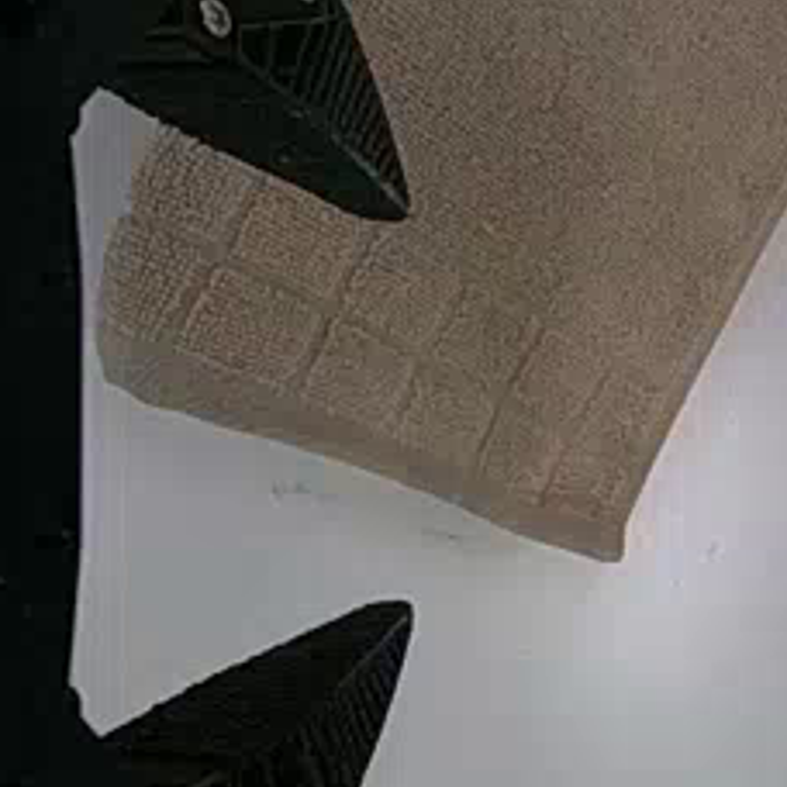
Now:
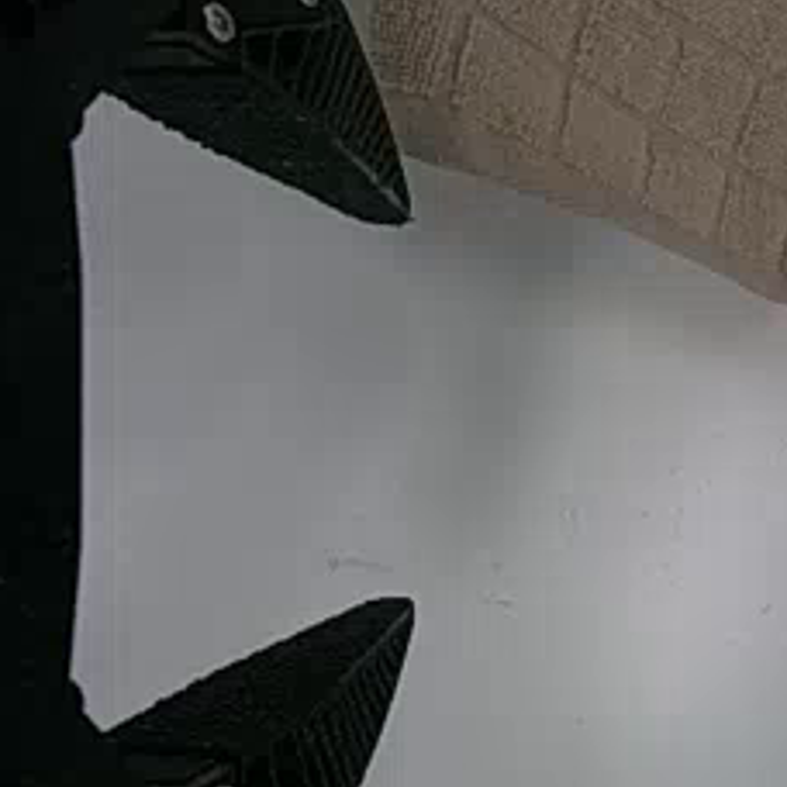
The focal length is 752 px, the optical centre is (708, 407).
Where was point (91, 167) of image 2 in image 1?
hidden
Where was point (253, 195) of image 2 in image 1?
hidden
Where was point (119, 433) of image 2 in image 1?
hidden
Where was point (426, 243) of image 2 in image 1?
hidden
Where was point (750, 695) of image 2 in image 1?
[692, 642]
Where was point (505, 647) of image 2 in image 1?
[448, 589]
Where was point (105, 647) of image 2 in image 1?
hidden
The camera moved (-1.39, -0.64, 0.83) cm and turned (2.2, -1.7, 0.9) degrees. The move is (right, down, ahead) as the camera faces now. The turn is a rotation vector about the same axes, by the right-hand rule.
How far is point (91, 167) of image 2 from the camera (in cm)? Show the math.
Match in image 1: hidden, so can't triangulate
Depth ~ 17.6 cm
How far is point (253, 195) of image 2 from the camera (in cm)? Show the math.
Match in image 1: hidden, so can't triangulate
Depth ~ 19.2 cm
